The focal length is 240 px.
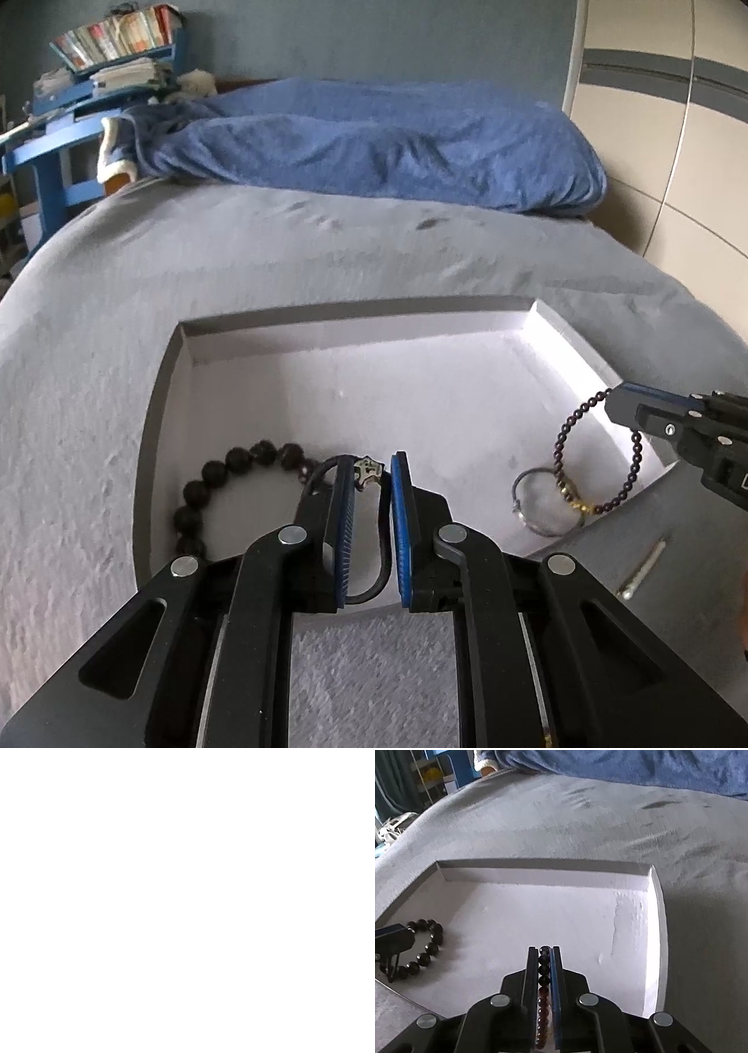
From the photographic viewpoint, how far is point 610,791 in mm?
583

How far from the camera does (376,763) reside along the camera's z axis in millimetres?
1153

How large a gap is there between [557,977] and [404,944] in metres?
0.136

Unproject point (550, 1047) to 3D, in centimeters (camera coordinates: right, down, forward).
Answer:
(-0.6, 10.3, 14.3)

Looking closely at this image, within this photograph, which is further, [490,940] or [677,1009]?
[490,940]

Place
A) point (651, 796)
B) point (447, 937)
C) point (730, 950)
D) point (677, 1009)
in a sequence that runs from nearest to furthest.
1. point (677, 1009)
2. point (730, 950)
3. point (447, 937)
4. point (651, 796)

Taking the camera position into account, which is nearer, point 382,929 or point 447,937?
point 382,929

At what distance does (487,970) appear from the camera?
19.9 cm

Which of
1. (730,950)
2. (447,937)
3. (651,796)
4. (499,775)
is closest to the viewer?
(730,950)

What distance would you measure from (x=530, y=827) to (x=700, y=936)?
351 millimetres

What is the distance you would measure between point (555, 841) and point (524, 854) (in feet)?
0.188

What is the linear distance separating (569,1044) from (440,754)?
1.870m

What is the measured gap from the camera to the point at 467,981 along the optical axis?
0.627 ft

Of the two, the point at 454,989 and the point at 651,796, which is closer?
the point at 454,989

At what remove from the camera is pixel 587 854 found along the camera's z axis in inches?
13.23

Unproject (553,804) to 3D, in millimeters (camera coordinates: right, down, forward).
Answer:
(-17, -228, 523)

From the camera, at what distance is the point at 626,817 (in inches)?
16.68

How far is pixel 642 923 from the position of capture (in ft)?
0.713

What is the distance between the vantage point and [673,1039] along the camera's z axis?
0.058 m

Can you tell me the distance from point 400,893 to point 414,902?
24 mm

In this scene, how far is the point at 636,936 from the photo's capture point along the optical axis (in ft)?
0.681

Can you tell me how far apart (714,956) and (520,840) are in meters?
0.342

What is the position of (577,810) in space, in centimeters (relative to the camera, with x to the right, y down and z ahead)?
(3.6, -19.2, 47.4)
